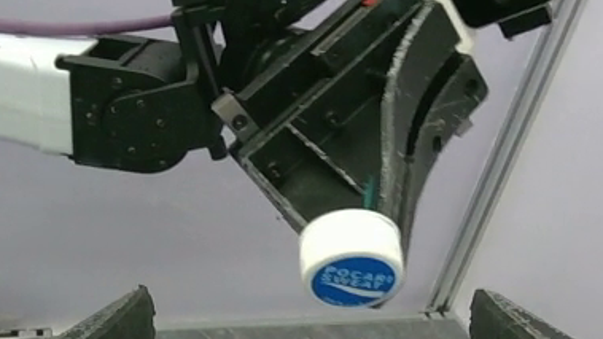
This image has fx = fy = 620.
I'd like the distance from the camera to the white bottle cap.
around 0.170 m
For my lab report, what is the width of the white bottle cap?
around 0.029 m
